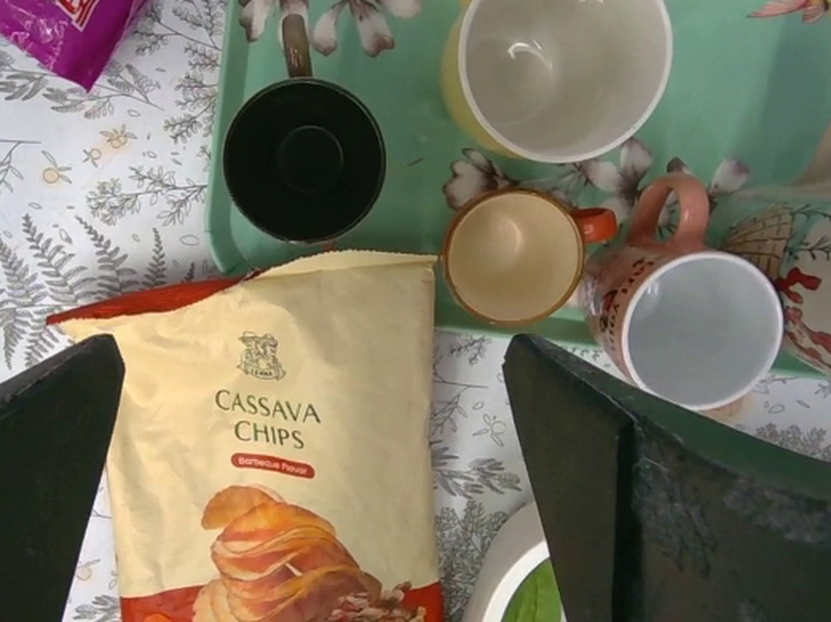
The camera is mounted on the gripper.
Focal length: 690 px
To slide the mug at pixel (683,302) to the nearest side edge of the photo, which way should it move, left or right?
right
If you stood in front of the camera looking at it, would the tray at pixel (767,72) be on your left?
yes
